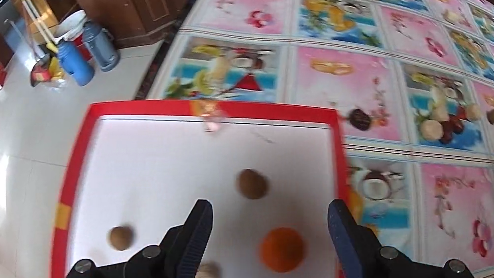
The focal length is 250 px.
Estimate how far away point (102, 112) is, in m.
0.228
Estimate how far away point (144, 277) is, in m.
0.061
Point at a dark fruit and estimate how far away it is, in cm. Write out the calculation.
Position in the image: (359, 119)
Opposite edges: (349, 113), (370, 127)
Span in the image = sqrt((370 - 349)**2 + (127 - 113)**2) = 25 px
True span ~ 2.7 cm
Distance = focal length * true span / span in the image = 250 * 2.7 / 25 = 27.0 cm
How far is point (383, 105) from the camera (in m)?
0.263
